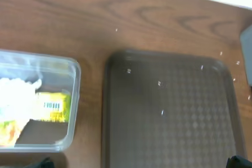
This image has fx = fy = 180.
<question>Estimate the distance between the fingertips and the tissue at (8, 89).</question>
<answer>32.3 cm</answer>
